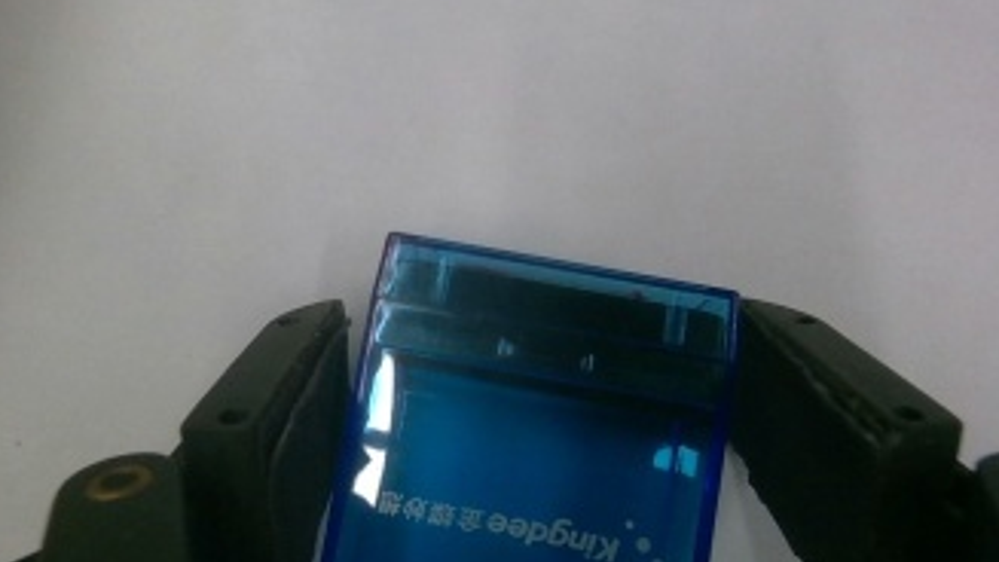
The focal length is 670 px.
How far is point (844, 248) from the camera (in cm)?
12.1
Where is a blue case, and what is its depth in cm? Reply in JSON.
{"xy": [523, 508], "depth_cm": 8.8}
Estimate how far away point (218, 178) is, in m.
0.12
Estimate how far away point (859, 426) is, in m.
0.07
